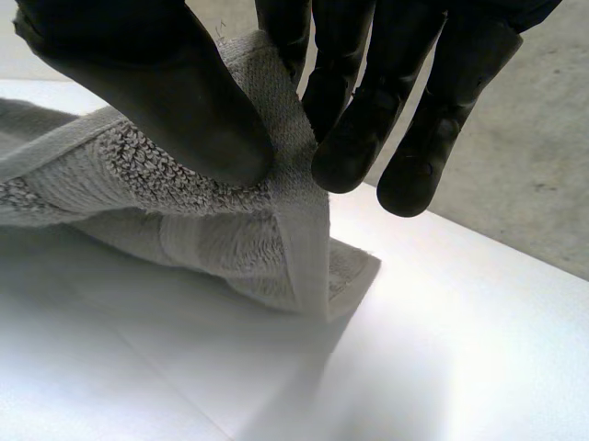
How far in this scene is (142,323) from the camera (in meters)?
0.26

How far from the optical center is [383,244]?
0.47 meters

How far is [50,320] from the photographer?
246 millimetres

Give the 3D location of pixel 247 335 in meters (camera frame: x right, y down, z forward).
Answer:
(-0.033, 0.090, 0.275)

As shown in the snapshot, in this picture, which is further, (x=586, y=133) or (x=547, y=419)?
(x=586, y=133)

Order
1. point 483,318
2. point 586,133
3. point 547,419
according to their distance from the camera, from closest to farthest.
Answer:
1. point 547,419
2. point 483,318
3. point 586,133

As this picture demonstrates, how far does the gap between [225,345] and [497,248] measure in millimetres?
485

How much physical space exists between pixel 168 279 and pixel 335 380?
15.7cm

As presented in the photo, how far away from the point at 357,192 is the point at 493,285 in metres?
0.27

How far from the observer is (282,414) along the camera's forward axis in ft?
0.74

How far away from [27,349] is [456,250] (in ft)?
1.65

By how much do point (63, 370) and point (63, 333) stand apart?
0.102 ft

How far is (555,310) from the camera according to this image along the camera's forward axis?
0.43m

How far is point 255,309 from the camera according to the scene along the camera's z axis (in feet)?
0.99

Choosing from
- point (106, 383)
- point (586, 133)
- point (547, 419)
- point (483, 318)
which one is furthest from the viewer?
point (586, 133)

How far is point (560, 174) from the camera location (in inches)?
20.93

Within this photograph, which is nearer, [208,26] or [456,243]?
[456,243]

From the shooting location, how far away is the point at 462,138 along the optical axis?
1.939 ft

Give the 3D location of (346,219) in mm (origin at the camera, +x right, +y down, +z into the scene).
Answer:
(79, 2, 520)

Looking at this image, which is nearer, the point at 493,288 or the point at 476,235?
the point at 493,288

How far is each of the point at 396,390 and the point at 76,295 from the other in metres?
0.25

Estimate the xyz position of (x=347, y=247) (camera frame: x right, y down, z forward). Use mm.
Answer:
(67, 36, 435)

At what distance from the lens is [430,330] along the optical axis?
33.7 cm
